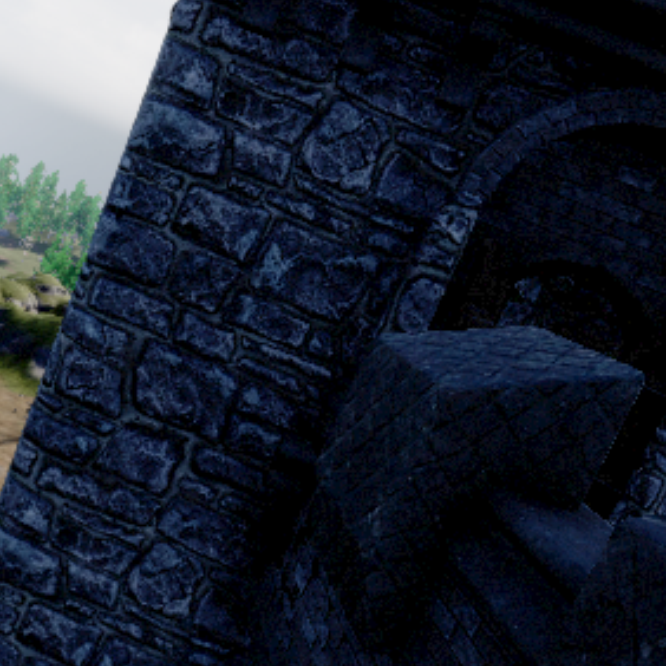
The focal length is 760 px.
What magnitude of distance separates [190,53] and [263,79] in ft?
2.52

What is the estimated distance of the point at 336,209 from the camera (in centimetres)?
758

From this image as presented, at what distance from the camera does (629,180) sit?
28.9ft

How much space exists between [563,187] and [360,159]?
2.57m

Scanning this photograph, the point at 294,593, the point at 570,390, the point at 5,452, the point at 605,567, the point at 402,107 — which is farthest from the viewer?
the point at 5,452

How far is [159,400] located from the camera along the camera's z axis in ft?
25.6

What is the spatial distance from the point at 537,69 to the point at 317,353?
3.39 m

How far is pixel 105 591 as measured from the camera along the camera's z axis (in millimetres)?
8073

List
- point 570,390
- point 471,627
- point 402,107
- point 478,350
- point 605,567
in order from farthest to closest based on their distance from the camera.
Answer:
point 402,107 > point 478,350 > point 570,390 > point 471,627 > point 605,567

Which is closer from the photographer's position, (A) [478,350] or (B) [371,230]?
(A) [478,350]

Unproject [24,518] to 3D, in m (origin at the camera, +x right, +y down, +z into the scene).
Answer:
(-3.43, 2.06, 7.94)

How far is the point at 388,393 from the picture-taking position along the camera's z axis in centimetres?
530

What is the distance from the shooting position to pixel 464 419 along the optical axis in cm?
473

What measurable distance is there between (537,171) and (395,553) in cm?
536

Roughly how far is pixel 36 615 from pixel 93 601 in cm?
69

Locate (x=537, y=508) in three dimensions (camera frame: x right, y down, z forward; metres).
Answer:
(1.20, 1.07, 4.78)

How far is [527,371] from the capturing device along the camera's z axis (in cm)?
498

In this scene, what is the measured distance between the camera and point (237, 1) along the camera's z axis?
23.9 feet

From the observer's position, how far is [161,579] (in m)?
8.07

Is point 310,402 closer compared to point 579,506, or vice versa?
point 579,506

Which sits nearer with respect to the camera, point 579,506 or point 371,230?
point 579,506

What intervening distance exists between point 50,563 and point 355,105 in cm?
584

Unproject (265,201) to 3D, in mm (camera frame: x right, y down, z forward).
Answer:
(-715, -1307, 7551)
